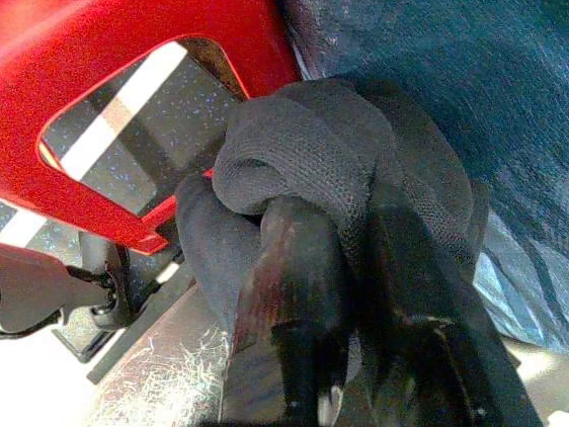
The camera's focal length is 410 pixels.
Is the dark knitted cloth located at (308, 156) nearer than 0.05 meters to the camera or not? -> Nope.
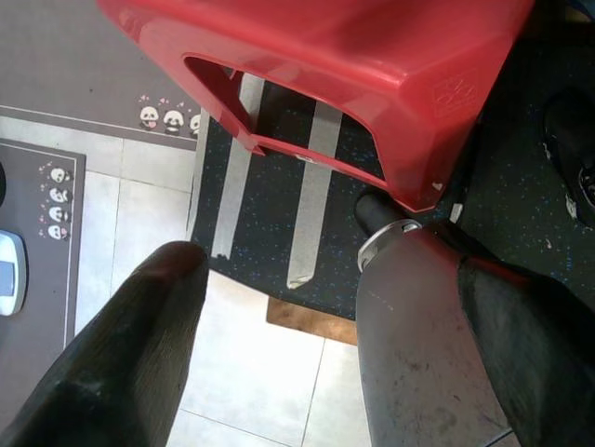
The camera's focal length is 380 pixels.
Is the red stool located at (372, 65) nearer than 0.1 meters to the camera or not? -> Nope.
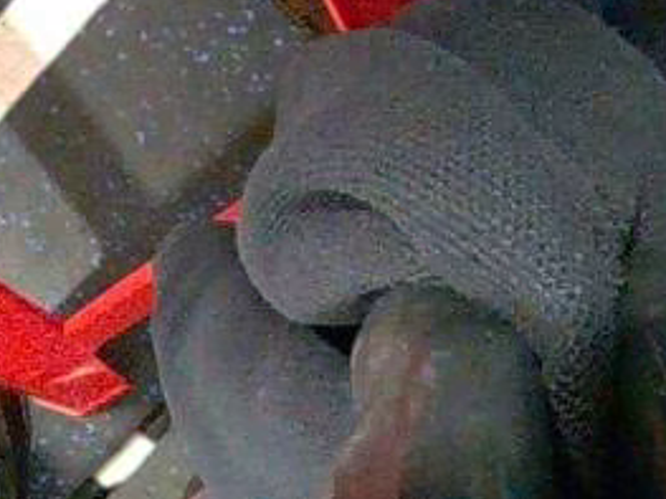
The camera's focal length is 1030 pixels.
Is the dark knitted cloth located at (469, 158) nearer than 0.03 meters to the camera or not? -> Nope.
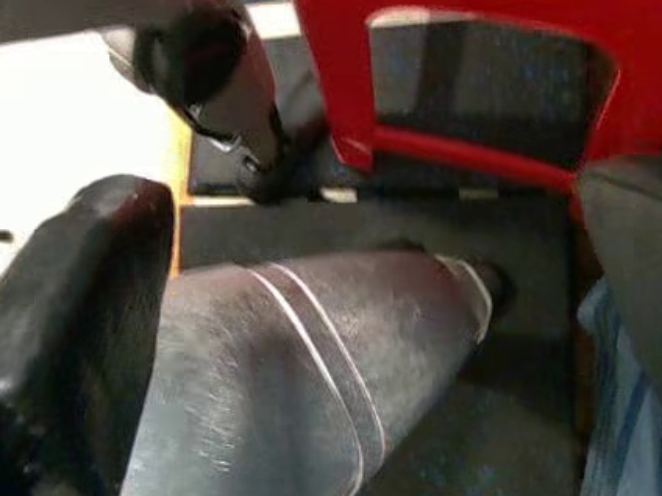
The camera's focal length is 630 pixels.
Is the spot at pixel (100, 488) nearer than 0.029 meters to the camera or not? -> Nope.
